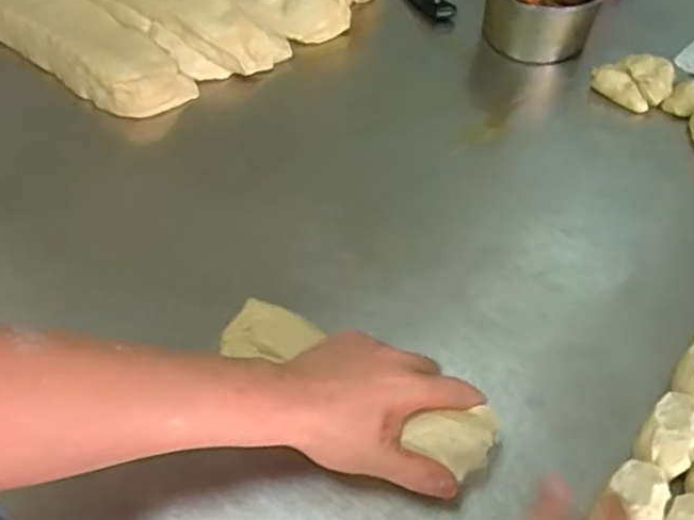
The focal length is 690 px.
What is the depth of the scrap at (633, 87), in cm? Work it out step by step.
Opposite edges: (590, 82), (674, 82)
True span ≈ 10.4 cm
Span in pixels = 674 - 590 = 84 px
Depth = focal length × true span / span in pixels = 690 × 10.4 / 84 = 85.4 cm
